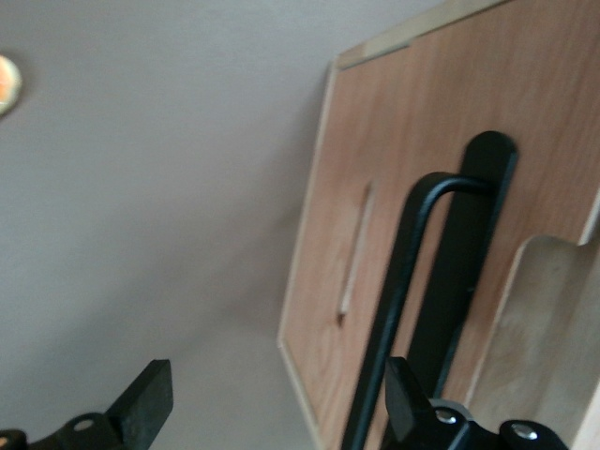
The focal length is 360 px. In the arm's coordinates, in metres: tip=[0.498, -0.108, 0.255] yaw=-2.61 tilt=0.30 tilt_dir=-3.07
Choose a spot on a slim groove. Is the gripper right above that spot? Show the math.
Slim groove: pixel (356, 247)
Where the gripper would land: (229, 217)
Gap right in the picture: about 0.077 m
Gap up in the picture: about 0.009 m (measured parallel to the ground, though from here the point appears below the landing spot)
Picture right, in the arm's axes = (cos(yaw), sin(yaw)) = (cos(-2.61), sin(-2.61)) = (-0.862, -0.507)
Picture up, in the arm's axes = (-sin(yaw), cos(yaw)) = (0.507, -0.862)
Move = gap right * picture right + gap up * picture up = 0.077 * (-0.862, -0.507) + 0.009 * (0.507, -0.862) = (-0.062, -0.047) m
New position = tip + move = (0.498, -0.108) + (-0.062, -0.047) = (0.436, -0.155) m
Length of the move = sqrt((-0.062)^2 + (-0.047)^2) = 0.078 m
Lined up (within 0.02 m)? 0.078 >= 0.02, so no
